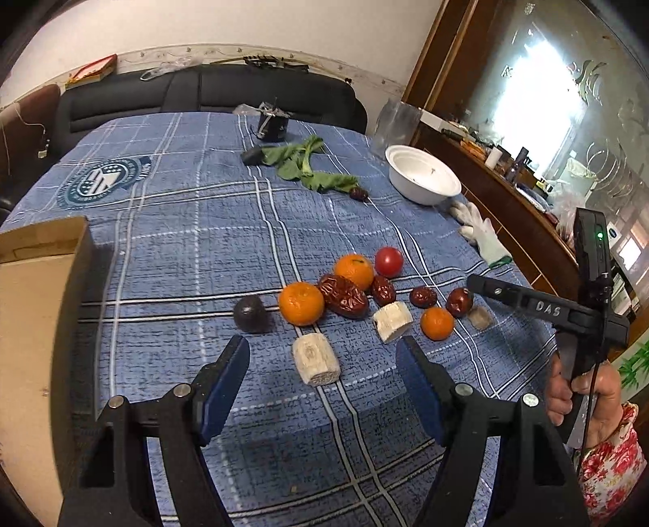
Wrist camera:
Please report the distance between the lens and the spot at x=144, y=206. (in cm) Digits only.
21.5

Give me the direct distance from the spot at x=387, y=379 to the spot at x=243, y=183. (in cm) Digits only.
26.9

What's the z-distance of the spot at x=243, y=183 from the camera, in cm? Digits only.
28.7

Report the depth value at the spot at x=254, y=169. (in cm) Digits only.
32.0

